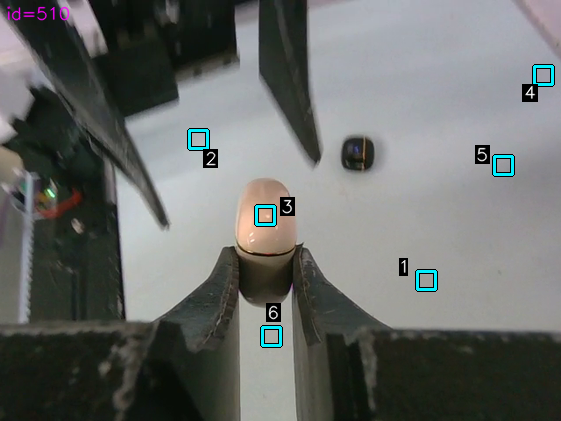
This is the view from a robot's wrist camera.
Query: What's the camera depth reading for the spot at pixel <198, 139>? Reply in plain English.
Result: The z-distance from the camera to the spot at pixel <198, 139> is 56.7 centimetres.
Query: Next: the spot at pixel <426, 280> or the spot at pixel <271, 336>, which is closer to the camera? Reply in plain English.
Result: In the depth comparison of the spot at pixel <426, 280> and the spot at pixel <271, 336>, the closer one is the spot at pixel <271, 336>.
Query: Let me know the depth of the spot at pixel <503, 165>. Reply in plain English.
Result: Judging by eye, the spot at pixel <503, 165> is 51.8 centimetres from the camera.
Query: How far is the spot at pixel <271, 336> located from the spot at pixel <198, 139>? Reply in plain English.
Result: Taking depth into account, the spot at pixel <271, 336> and the spot at pixel <198, 139> are 52.0 centimetres apart.
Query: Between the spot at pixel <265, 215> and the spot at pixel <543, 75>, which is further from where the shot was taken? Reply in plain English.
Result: Of the two, the spot at pixel <543, 75> and the spot at pixel <265, 215>, the farther is the spot at pixel <543, 75>.
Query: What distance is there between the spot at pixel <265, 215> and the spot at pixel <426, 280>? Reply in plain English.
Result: Measured in 3D, the distance from the spot at pixel <265, 215> to the spot at pixel <426, 280> is 38.2 centimetres.
